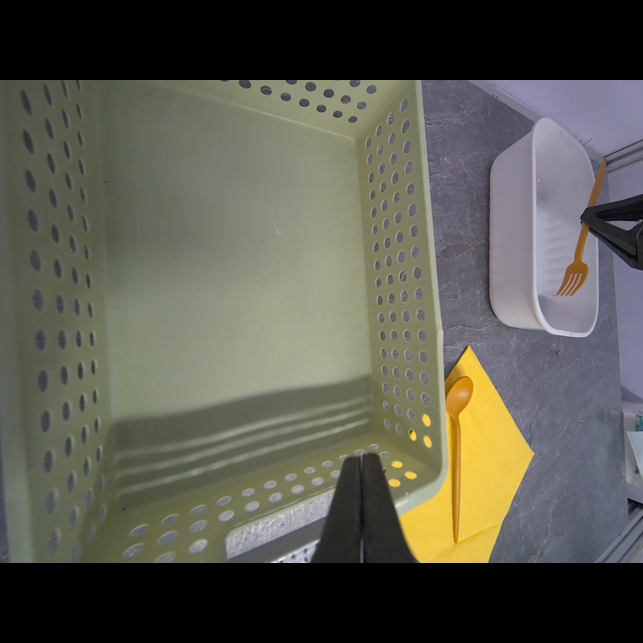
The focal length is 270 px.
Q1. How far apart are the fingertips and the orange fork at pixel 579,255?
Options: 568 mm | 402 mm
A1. 402 mm

